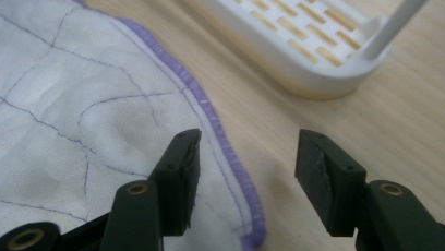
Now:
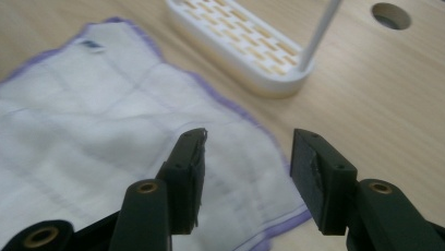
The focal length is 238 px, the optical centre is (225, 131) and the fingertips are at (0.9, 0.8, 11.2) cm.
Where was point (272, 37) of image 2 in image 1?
[318, 2]
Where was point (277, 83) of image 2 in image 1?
[329, 79]
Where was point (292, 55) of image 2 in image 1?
[351, 29]
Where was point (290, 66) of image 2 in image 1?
[348, 48]
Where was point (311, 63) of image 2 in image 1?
[387, 48]
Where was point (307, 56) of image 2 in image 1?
[383, 38]
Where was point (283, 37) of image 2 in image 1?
[336, 1]
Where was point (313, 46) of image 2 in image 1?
[398, 25]
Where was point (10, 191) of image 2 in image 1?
out of view
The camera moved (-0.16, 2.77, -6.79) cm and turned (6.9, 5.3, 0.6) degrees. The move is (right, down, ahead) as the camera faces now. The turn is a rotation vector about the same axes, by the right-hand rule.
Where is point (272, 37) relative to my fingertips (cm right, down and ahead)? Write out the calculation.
Same point in image 1: (318, 2)
Lens distortion: small, but the parallax is too slight for a reliable depth
Depth by eye ≈ 23.5 cm
Right of the camera = (x − centre x) × depth / focal length = (272 − 225) × 23.5 / 238 = 4.6 cm
Down from the camera = (y − centre y) × depth / focal length = (37 − 131) × 23.5 / 238 = -9.3 cm
Offset = (right, down, depth) − fingertips = (4.6, -9.3, 23.5) − (0.9, 0.8, 11.2) = (3.7, -10.1, 12.3) cm
Would closing now pinch that exact spot? no
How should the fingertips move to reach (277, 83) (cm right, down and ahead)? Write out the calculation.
Same point in image 1: (329, 79)
Lens distortion: small
With the camera's turn undone = (329, 79) rotated by (-6.9, -5.3, -0.6) degrees = (302, 109)
Parallax in y = 109 − 83 = 26 px
Pixels from centre = 109 − 131 = -22 px
Depth = (focal length × move down − pixels from centre × move ahead) / parallax = (238 × 2.77 − (-22) × (-6.79)) / 26 = (659.26 − 149.38) / 26 = 509.88 / 26 = 19.6 cm
Right of the camera = (x − centre x) × depth / focal length = (277 − 225) × 19.6 / 238 = 4.3 cm
Down from the camera = (y − centre y) × depth / focal length = (83 − 131) × 19.6 / 238 = -4.0 cm
Offset = (right, down, depth) − fingertips = (4.3, -4.0, 19.6) − (0.9, 0.8, 11.2) = (3.4, -4.8, 8.4) cm
Would closing now pinch that exact spot? no
